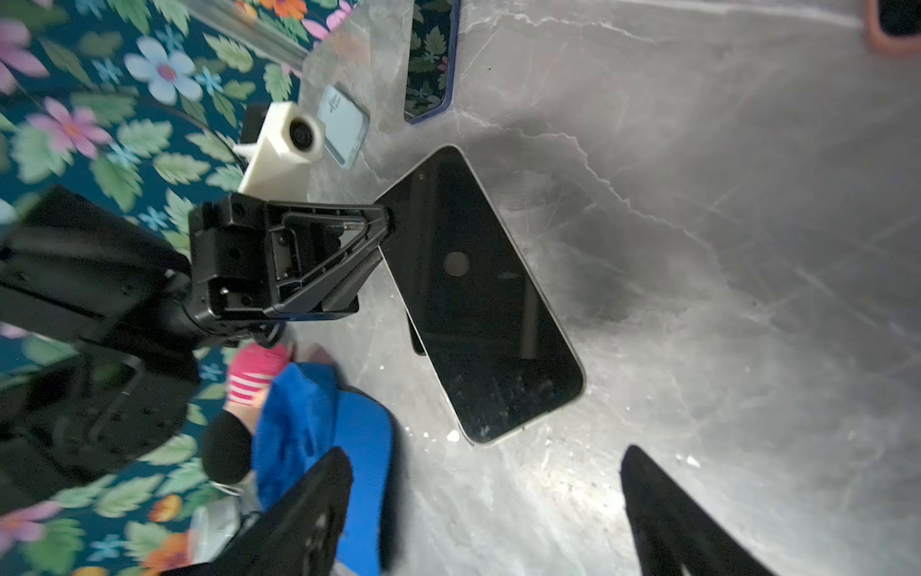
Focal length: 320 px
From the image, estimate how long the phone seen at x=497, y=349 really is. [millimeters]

about 143 millimeters

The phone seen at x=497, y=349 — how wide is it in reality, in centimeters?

about 7.1 centimeters

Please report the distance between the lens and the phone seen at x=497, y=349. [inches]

about 6.4 inches

